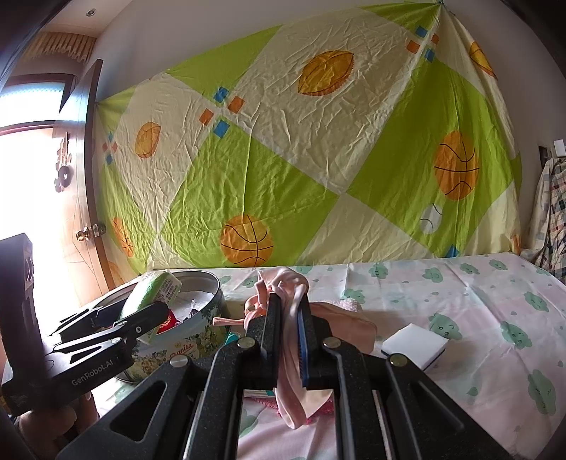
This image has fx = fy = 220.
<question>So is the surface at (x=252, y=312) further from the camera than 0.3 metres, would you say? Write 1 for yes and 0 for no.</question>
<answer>0</answer>
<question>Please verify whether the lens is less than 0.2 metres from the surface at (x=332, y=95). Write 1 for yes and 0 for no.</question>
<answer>0</answer>
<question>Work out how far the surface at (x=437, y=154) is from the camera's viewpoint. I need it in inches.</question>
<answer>14.6 inches or so.</answer>
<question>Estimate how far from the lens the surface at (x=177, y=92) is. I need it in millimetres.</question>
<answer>471 millimetres or so.</answer>
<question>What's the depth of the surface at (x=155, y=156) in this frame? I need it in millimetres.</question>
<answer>It's 545 millimetres away.</answer>
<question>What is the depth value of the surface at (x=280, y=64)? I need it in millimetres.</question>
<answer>I'd say 389 millimetres.</answer>
